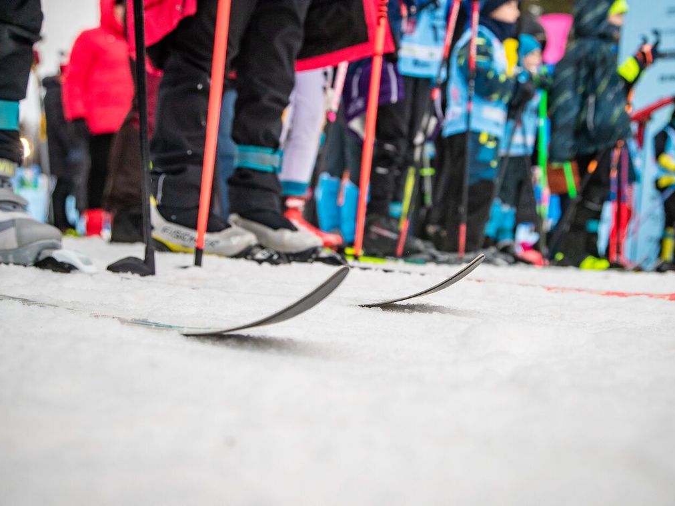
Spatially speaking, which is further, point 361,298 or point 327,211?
point 327,211

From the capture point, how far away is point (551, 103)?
3351mm

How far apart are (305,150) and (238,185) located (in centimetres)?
63

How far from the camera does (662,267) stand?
3297 millimetres

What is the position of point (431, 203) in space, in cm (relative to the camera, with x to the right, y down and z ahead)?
(75, -40, 373)

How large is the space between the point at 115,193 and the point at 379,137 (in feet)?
4.55

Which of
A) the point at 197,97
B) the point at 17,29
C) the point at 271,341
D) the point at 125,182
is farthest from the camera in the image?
the point at 125,182

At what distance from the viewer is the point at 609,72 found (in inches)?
122

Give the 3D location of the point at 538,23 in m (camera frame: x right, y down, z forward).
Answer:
(1.53, -1.75, 3.52)

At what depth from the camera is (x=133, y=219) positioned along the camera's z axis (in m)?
2.09

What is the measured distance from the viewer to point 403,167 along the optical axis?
2.67m

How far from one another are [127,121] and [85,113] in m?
1.00

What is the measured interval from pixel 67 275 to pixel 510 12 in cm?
303

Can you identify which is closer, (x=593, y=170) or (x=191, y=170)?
(x=191, y=170)

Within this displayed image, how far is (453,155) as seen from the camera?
276cm

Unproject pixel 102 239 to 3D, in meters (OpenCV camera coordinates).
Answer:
(-1.16, -0.07, 2.36)

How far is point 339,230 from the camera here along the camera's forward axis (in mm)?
3293

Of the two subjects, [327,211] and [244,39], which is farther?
[327,211]

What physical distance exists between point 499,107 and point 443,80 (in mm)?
478

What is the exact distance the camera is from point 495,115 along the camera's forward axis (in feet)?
8.80

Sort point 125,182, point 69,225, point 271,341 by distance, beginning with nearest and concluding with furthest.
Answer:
point 271,341
point 125,182
point 69,225

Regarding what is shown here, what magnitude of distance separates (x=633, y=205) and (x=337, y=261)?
5.53 meters

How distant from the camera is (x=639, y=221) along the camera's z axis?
488 centimetres
